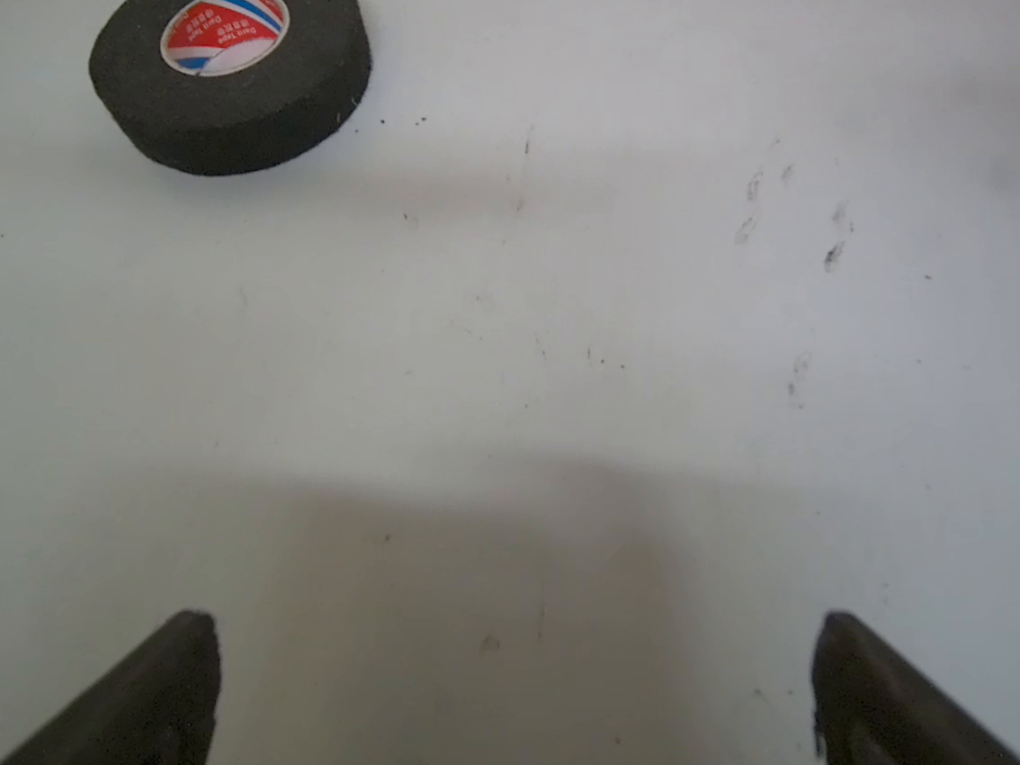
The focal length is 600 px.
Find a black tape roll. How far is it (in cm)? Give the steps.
Location: (227, 68)
Opposite edges: (104, 103), (363, 23)
Size in the image = sqrt((363 - 104)^2 + (103 - 23)^2) = 271 px
Real size: about 8.5 cm
Depth = focal length * real size / size in the image = 600 * 8.5 / 271 = 18.8 cm
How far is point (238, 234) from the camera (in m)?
0.186
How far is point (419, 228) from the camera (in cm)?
18.4
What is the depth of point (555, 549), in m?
0.137
